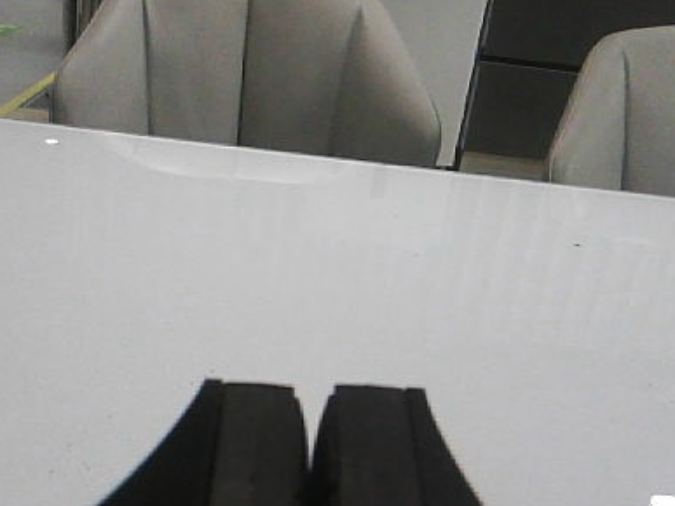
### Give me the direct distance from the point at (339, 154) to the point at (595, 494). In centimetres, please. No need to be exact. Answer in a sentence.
In the real scene, the point at (339, 154) and the point at (595, 494) are separated by 75 cm, point to point.

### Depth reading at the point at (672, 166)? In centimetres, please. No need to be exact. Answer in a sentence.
Seen from the camera, the point at (672, 166) lies at a depth of 109 cm.

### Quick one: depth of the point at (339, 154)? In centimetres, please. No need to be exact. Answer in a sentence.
From the look of it, the point at (339, 154) is 112 cm from the camera.

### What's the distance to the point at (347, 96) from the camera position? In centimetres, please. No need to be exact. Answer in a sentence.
The point at (347, 96) is at a depth of 111 cm.

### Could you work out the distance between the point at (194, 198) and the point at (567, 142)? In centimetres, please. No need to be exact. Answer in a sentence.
From the point at (194, 198) to the point at (567, 142) it is 49 cm.

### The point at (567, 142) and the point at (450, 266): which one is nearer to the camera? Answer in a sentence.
Weighing the point at (567, 142) against the point at (450, 266) for camera distance, the nearer is the point at (450, 266).

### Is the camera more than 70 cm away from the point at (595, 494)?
No.

